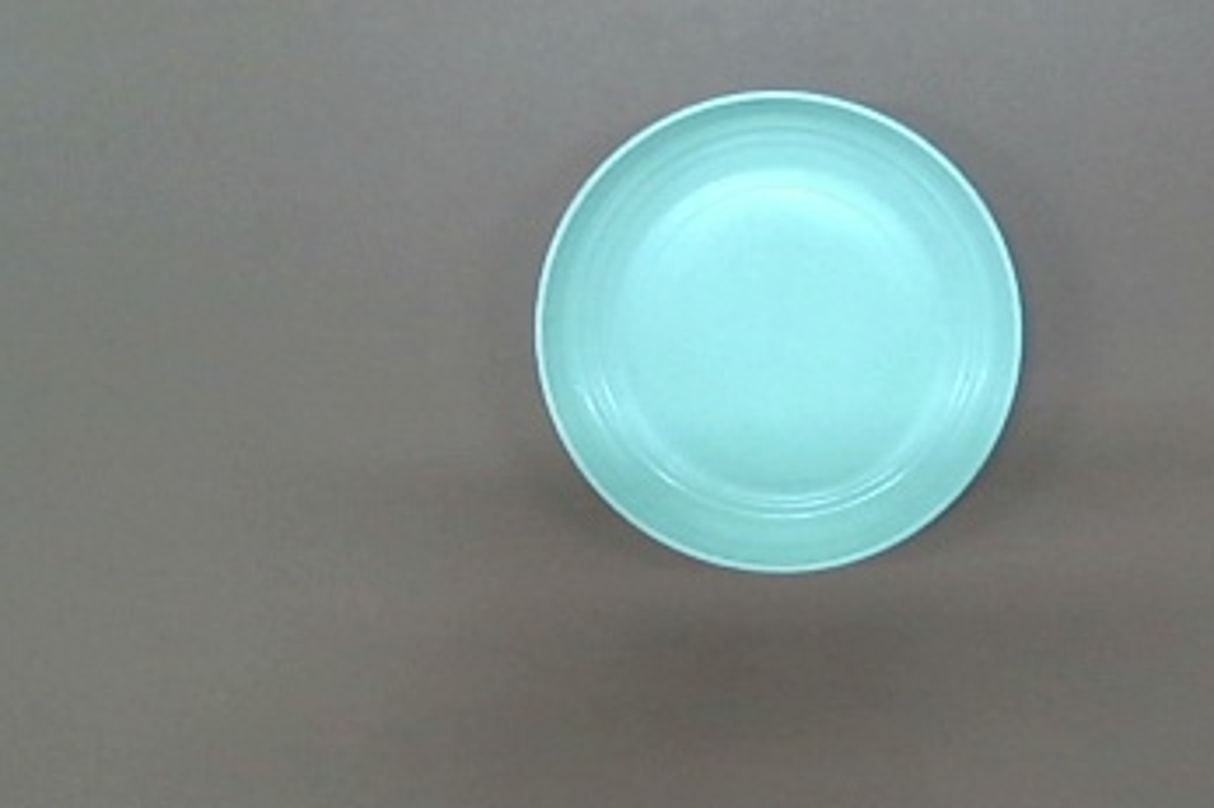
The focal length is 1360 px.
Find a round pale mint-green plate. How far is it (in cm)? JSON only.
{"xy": [774, 288], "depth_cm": 57.0}
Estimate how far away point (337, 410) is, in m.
0.59
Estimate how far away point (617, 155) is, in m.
0.54
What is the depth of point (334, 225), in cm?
57.5
